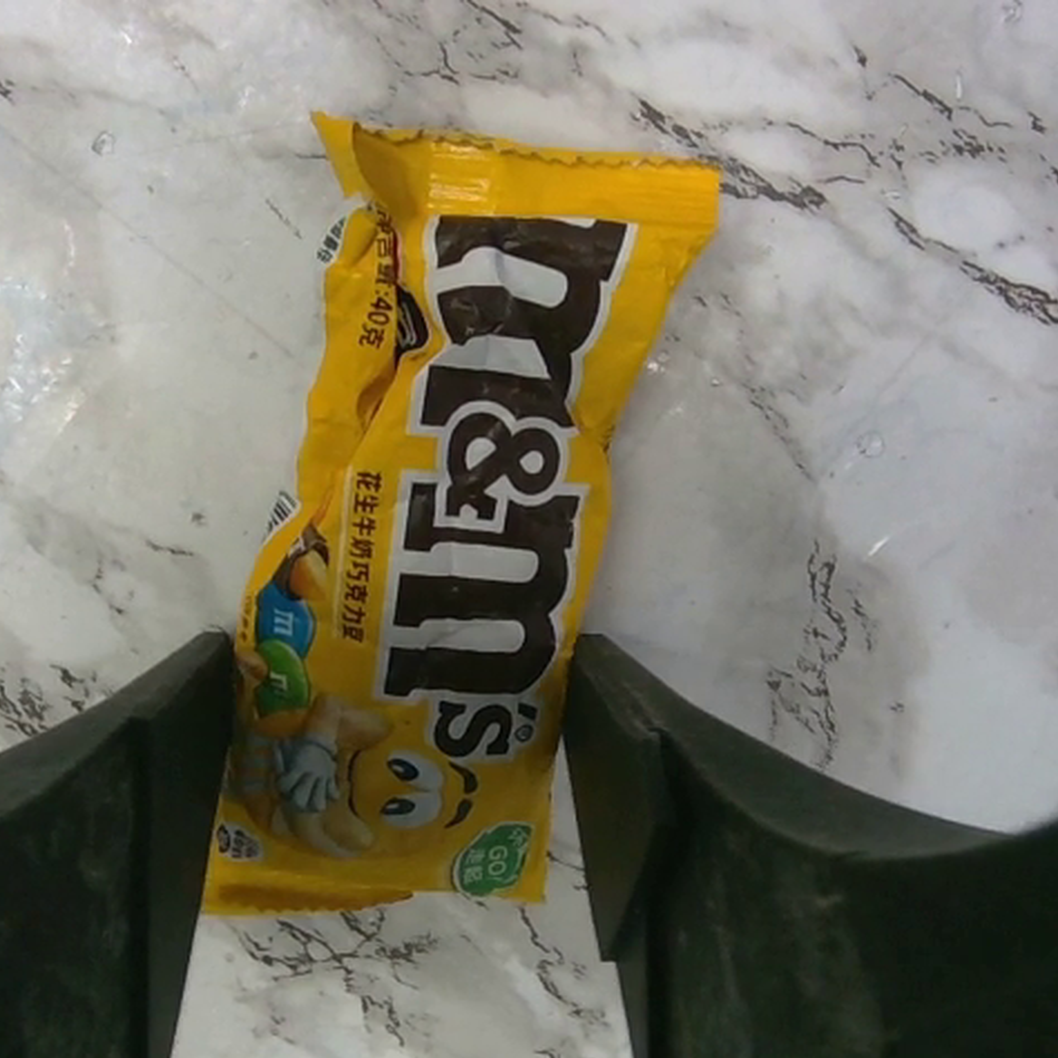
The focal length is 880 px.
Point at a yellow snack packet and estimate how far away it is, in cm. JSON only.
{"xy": [501, 273], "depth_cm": 11.2}
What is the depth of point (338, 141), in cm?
10.9
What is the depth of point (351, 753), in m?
0.132
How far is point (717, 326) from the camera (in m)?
0.134
